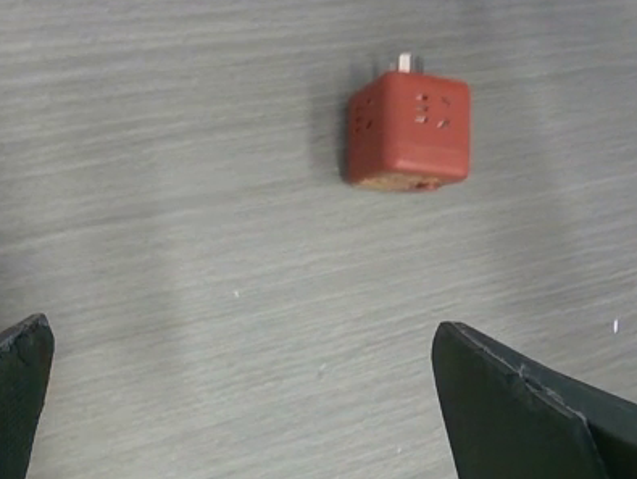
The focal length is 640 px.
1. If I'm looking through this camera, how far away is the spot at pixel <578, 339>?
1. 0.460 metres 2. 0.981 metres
1. 0.460 metres
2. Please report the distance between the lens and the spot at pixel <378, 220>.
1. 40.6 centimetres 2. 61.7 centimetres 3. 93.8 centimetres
1. 40.6 centimetres
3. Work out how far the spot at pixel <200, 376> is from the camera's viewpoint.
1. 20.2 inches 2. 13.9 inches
2. 13.9 inches
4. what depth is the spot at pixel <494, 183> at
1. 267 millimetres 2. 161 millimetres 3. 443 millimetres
3. 443 millimetres
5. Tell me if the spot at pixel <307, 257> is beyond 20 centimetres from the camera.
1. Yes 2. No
1. Yes
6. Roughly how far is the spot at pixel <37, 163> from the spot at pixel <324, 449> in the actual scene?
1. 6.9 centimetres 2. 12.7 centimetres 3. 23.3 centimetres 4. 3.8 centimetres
3. 23.3 centimetres
